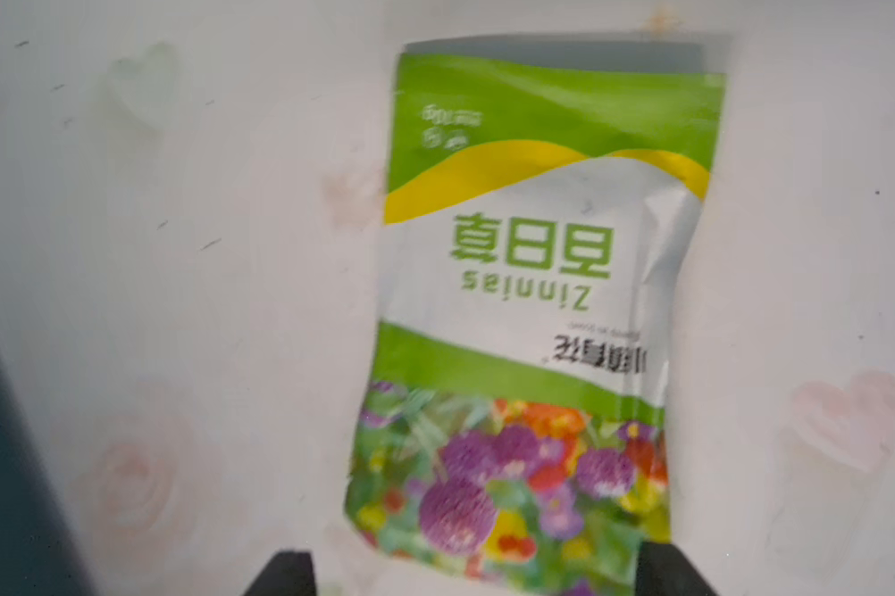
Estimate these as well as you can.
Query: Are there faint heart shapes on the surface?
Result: Yes, the pale surface has faint heart shapes on it.
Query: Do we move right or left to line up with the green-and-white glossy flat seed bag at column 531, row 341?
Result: right
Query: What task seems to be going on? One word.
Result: Grasping
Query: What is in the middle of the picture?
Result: A zinnia seed packet
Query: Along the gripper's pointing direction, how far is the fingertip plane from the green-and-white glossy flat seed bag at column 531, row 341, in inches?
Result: 4.8
